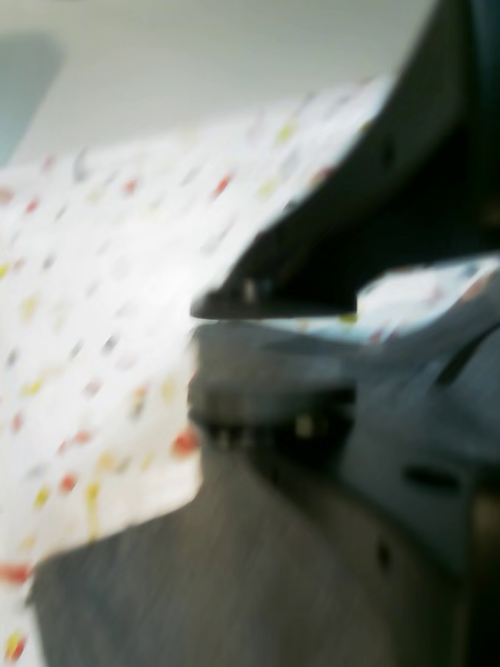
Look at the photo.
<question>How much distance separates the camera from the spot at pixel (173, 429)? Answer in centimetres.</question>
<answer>20</answer>
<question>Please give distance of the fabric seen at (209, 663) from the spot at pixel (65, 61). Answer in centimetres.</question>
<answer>38</answer>
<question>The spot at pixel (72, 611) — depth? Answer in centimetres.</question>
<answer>16</answer>
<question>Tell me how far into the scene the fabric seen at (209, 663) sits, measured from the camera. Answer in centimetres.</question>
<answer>15</answer>
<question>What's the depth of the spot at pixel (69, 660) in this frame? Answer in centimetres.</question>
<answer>16</answer>
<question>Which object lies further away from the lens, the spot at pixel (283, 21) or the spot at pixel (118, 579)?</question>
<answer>spot at pixel (283, 21)</answer>
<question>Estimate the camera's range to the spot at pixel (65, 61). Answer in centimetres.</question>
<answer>29</answer>
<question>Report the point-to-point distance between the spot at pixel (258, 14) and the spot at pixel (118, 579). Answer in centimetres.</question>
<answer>36</answer>
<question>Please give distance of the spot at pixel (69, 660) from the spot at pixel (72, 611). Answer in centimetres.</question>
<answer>2</answer>
